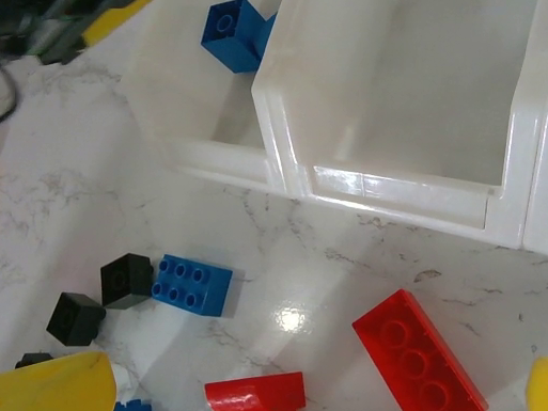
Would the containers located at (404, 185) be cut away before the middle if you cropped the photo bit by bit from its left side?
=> no
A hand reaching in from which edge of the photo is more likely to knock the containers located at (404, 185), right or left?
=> right
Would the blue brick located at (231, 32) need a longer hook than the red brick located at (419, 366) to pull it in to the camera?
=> yes
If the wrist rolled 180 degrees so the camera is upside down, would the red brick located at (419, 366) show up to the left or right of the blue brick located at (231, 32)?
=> left
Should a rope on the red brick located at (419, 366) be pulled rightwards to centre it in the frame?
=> no
